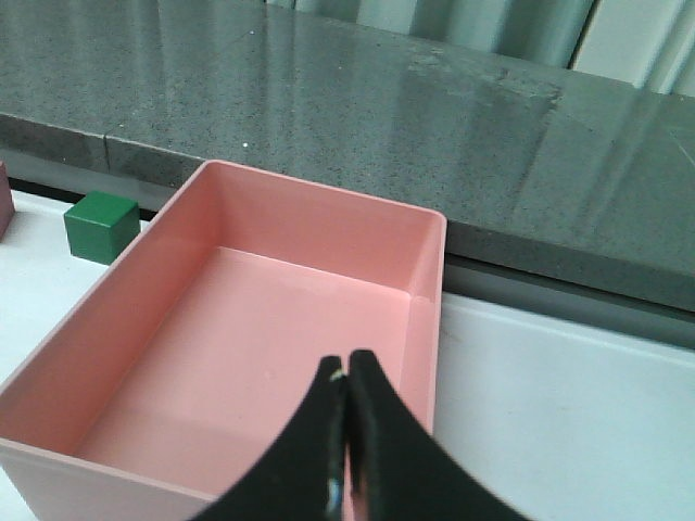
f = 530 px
Of pixel (76,53) and pixel (495,249), the one sitting further away is pixel (76,53).
Of pixel (25,38) and pixel (338,272), the one sitting further away is pixel (25,38).
Of pixel (575,281) and pixel (288,503), the one sitting further away is pixel (575,281).
The depth of pixel (122,30) is 0.773 meters.
From pixel (25,38) to pixel (575,281) it is 0.726 meters.
Straight-line distance, pixel (338,272) to pixel (288,503): 0.488 meters.
The Euclidean distance from pixel (122,30) to pixel (495,249) measures 0.622 meters.
